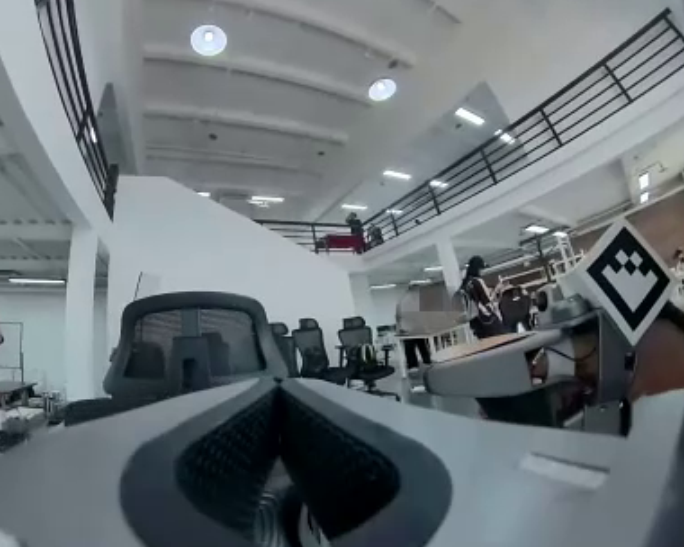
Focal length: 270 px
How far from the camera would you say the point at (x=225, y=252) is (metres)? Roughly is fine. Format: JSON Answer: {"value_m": 3.8}
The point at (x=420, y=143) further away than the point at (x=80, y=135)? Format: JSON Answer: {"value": true}
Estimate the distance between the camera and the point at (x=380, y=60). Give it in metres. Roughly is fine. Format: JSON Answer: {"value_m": 5.0}
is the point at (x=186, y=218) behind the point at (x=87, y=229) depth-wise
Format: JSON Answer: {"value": true}
